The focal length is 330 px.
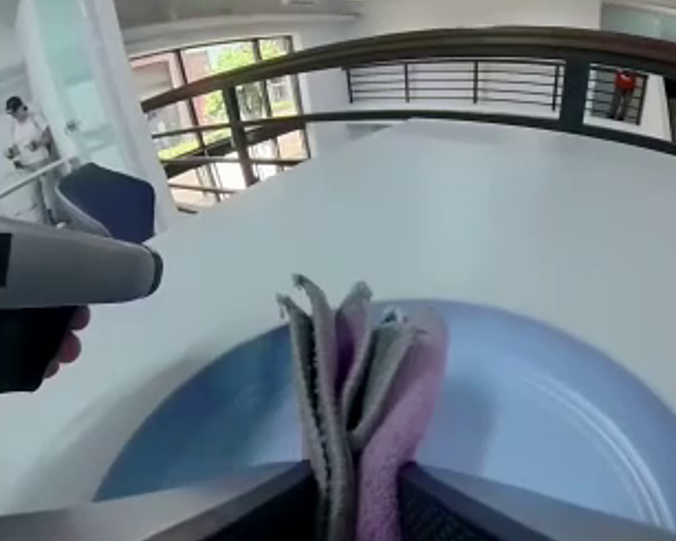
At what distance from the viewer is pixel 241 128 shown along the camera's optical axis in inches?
59.49

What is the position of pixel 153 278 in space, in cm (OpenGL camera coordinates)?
(-8.0, -0.2, -13.6)

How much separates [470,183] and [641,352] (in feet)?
1.009

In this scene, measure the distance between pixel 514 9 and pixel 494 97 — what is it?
169.4cm

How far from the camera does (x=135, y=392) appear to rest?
0.659 ft

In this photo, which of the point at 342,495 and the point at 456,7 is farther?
the point at 456,7

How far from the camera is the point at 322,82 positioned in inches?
251.47

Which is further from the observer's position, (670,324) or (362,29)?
(362,29)

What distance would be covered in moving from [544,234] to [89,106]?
2.473 metres

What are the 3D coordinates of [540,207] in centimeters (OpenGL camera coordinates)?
(23.0, 7.6, -34.2)

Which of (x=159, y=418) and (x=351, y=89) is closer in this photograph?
(x=159, y=418)

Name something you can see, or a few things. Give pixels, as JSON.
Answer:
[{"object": "plate", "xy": [606, 403]}]

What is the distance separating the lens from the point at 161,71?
4.803m

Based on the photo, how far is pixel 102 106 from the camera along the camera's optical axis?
5.455 ft

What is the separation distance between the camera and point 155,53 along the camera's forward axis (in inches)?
180.89

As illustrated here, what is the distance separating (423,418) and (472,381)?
0.253 feet

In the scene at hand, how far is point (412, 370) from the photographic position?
101 mm

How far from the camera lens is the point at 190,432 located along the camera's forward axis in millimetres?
145
